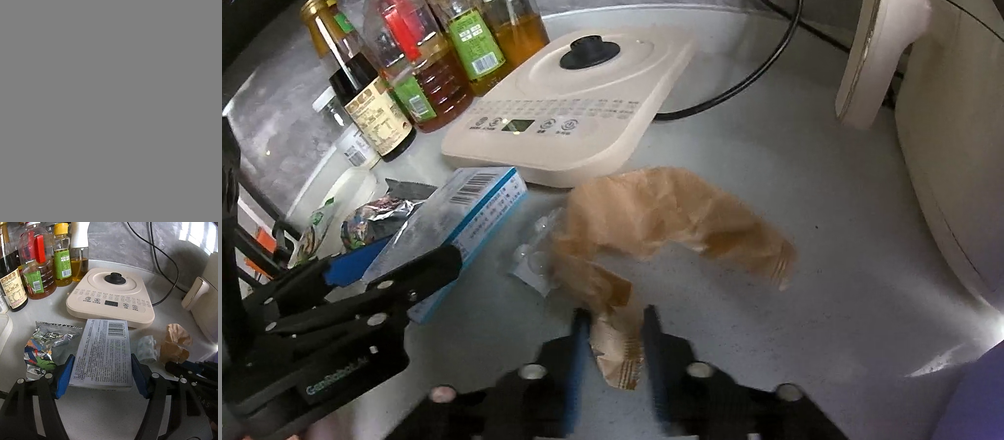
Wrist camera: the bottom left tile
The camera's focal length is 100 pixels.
How far does the camera sit from the foil snack wrapper at [43, 349], in centimetres? Roughly is fine. Say it as you would aloud.
ten centimetres
what is distance between the barcode at [116, 329] and the foil snack wrapper at [43, 349]
I need it in centimetres. Roughly is fine. Say it as you would aloud.
ten centimetres
how far is pixel [82, 311] from pixel [174, 273] in real life
I need it in centimetres. Roughly is fine. Say it as you would aloud.
thirty-six centimetres
depth of pixel [92, 336]
I need it in centimetres. Roughly is fine. Say it as you would aloud.
thirteen centimetres
Where along the depth axis is pixel [77, 293], counting from the camera, in centimetres? Roughly is fine. Say it as you would aloud.
nineteen centimetres
what depth is the barcode at [116, 329] at
I need it in centimetres. Roughly is fine. Say it as you would aloud.
fifteen centimetres
Could you estimate how far pixel [162, 275] is from the camera, in centimetres? Roughly is fine. Say it as you would aloud.
twenty-nine centimetres
